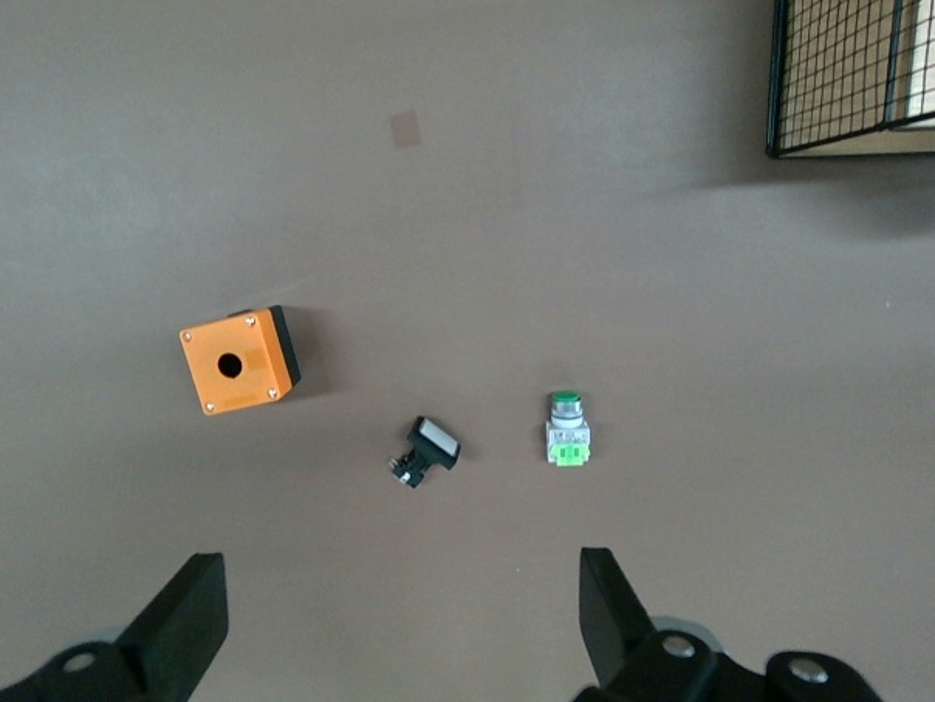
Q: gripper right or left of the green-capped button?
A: left
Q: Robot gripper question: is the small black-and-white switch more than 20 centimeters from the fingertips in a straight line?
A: yes
